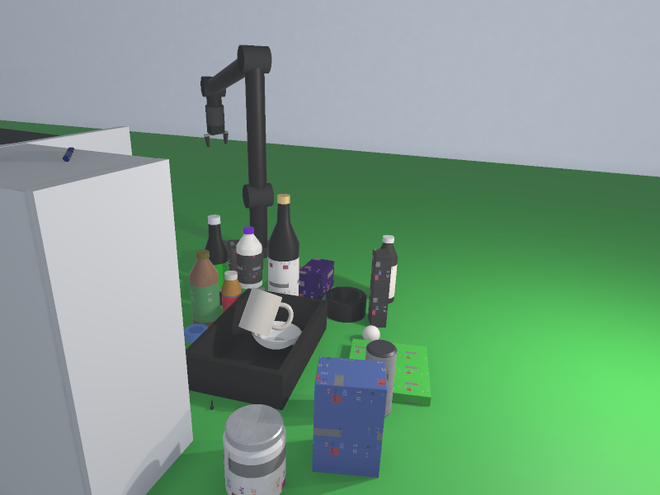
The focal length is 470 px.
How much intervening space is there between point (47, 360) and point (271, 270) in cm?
64.2

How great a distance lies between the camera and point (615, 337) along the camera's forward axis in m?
1.122

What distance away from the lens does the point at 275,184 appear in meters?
2.480

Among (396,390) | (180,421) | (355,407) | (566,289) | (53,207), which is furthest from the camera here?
(566,289)

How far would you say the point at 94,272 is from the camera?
20.19 inches

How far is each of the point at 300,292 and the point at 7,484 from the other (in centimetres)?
73.5

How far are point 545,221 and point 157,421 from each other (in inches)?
72.00

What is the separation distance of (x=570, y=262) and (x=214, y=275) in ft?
3.895

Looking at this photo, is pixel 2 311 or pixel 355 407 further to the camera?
pixel 355 407

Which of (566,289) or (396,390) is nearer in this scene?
(396,390)

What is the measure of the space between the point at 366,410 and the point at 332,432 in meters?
0.066

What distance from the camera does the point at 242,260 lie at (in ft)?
4.149

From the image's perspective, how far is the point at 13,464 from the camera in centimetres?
59.6

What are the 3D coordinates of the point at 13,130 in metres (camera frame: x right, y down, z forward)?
(-0.773, -0.285, 1.136)

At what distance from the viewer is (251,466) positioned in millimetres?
620

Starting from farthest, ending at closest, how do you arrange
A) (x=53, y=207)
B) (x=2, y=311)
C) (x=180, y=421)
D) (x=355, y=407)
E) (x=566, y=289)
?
1. (x=566, y=289)
2. (x=180, y=421)
3. (x=355, y=407)
4. (x=2, y=311)
5. (x=53, y=207)

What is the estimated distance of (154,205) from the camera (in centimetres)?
58.9

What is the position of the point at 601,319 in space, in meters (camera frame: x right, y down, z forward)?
(0.700, 0.186, 1.201)

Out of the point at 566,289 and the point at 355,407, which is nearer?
the point at 355,407

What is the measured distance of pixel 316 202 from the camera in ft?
7.114

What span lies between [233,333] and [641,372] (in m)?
0.885

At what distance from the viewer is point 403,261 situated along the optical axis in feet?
4.993

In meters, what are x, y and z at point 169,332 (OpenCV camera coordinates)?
(-0.227, 0.121, 0.658)
